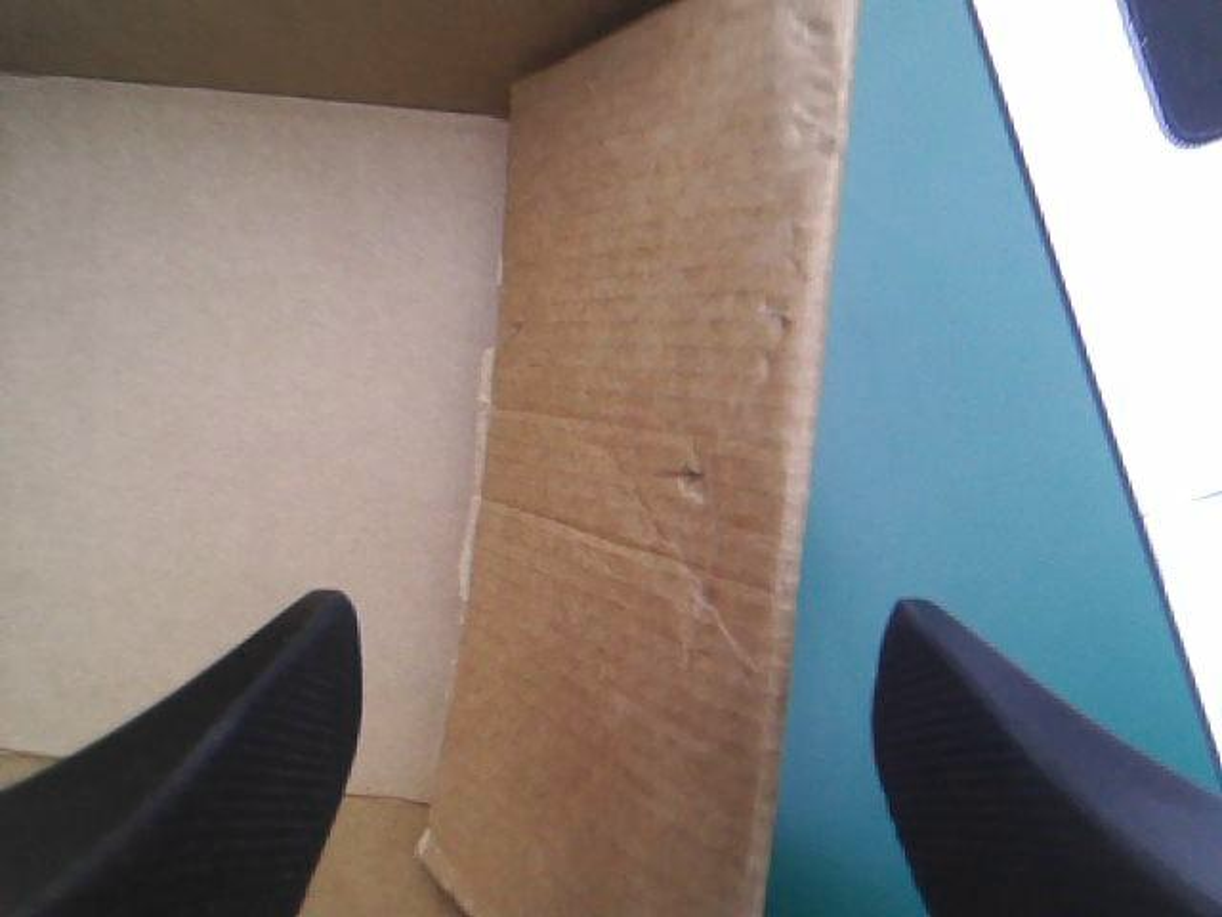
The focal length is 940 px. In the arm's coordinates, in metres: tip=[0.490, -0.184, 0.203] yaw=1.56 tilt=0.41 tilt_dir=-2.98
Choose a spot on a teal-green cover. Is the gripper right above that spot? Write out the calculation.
Teal-green cover: pixel (969, 488)
Spot straight below the gripper: (646, 557)
Error right in the picture ≈ 0.085 m
Error up in the picture ≈ 0.021 m
Picture right, in the arm's axes = (cos(yaw), sin(yaw)) = (cos(1.56), sin(1.56)) = (0.011, 1.000)
Picture up, in the arm's axes = (-sin(yaw), cos(yaw)) = (-1.000, 0.011)
Move = error right * picture right + error up * picture up = 0.085 * (0.011, 1.000) + 0.021 * (-1.000, 0.011) = (-0.020, 0.085) m
New position = tip + move = (0.490, -0.184) + (-0.020, 0.085) = (0.470, -0.099) m
Distance to move = sqrt((-0.020)^2 + 0.085^2) = 0.087 m
Lined up (within 0.02 m)? 0.087 >= 0.02, so no
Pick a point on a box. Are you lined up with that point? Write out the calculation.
Box: pixel (291, 373)
Spot straight below the gripper: (646, 557)
Error right in the picture ≈ -0.094 m
Error up in the picture ≈ 0.047 m
Picture right, in the arm's axes = (cos(yaw), sin(yaw)) = (cos(1.56), sin(1.56)) = (0.011, 1.000)
Picture up, in the arm's axes = (-sin(yaw), cos(yaw)) = (-1.000, 0.011)
Move = error right * picture right + error up * picture up = -0.094 * (0.011, 1.000) + 0.047 * (-1.000, 0.011) = (-0.048, -0.093) m
New position = tip + move = (0.490, -0.184) + (-0.048, -0.093) = (0.442, -0.277) m
Distance to move = sqrt((-0.048)^2 + (-0.093)^2) = 0.105 m
Lined up (within 0.02 m)? 0.105 >= 0.02, so no
